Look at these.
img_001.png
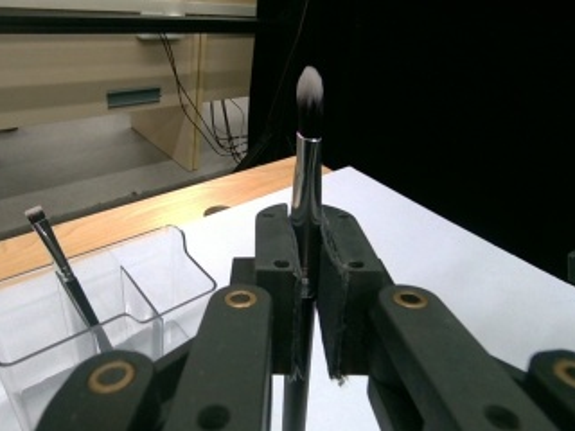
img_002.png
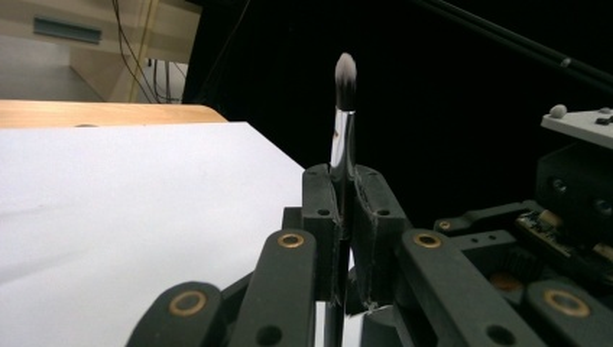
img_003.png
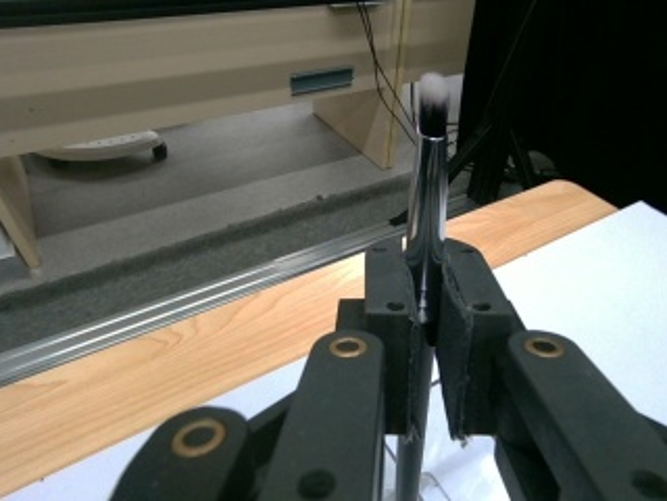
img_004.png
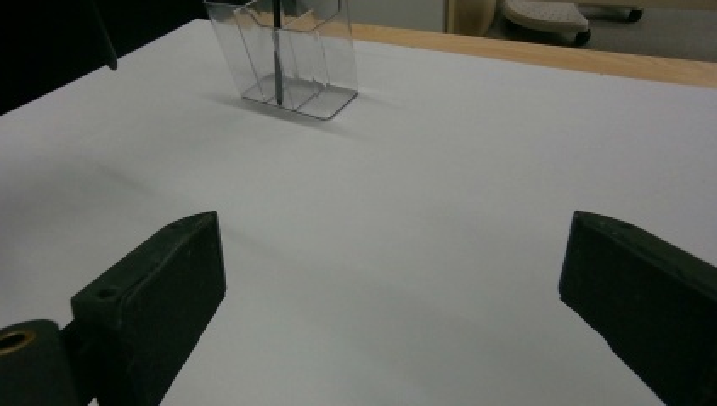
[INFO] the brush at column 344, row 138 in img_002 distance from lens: 92 mm
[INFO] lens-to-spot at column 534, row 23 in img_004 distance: 1636 mm
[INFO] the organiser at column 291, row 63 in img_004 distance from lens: 326 mm
